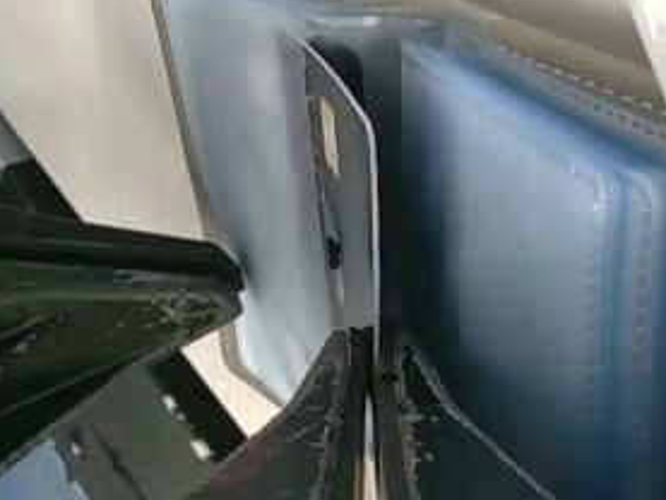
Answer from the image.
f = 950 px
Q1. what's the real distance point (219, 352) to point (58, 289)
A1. Close to 72 millimeters.

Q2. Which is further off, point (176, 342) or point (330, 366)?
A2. It's point (176, 342).

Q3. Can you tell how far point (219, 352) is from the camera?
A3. 250 millimeters.

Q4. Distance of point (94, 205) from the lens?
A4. I'd estimate 294 millimeters.

